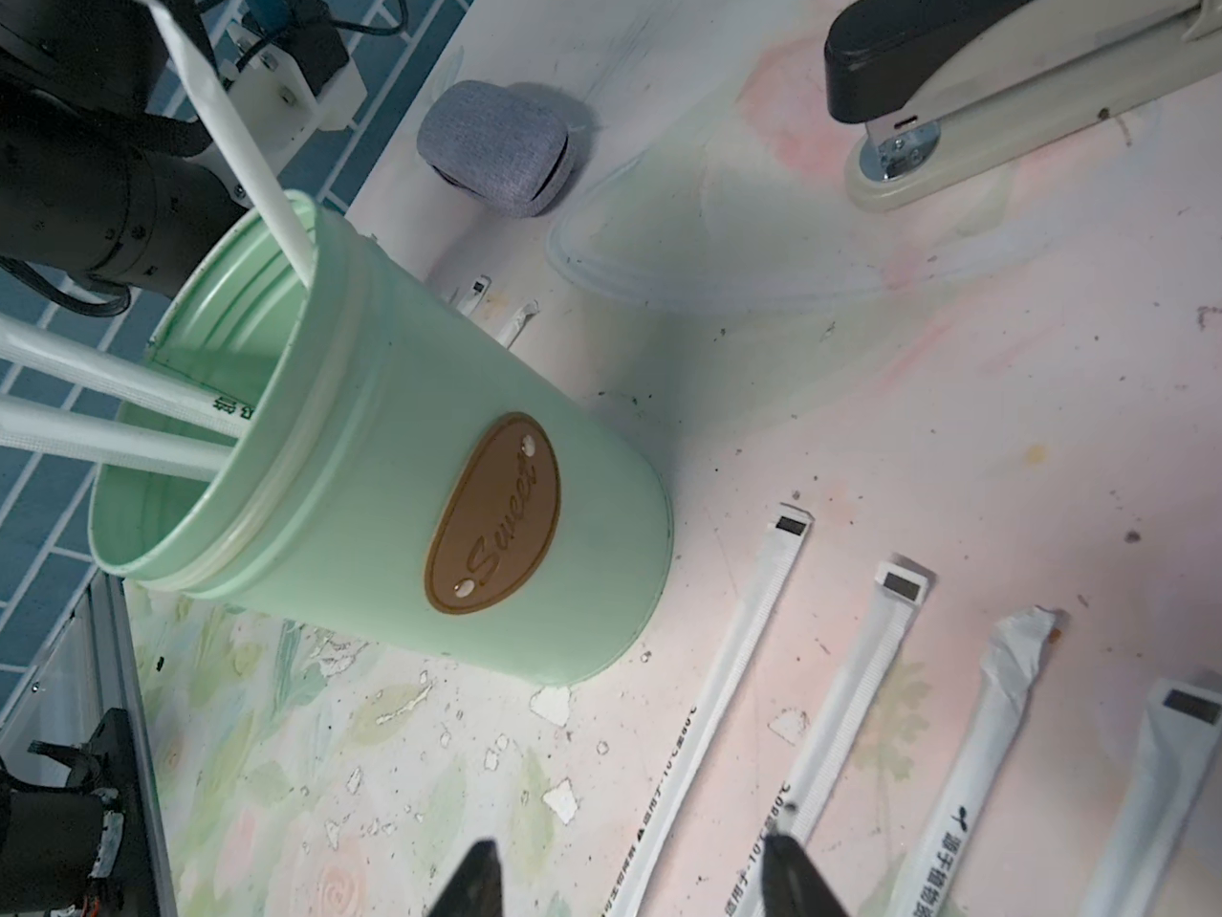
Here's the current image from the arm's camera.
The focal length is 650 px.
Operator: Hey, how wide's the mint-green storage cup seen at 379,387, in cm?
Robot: 9.0 centimetres
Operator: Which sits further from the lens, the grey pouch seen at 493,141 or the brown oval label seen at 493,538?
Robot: the grey pouch
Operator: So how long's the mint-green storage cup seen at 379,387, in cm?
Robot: 18.7 centimetres
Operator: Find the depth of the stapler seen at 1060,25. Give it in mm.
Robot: 194 millimetres
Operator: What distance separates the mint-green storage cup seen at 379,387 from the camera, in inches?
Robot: 6.0 inches
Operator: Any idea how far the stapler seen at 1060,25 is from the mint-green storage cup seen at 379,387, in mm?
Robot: 223 millimetres
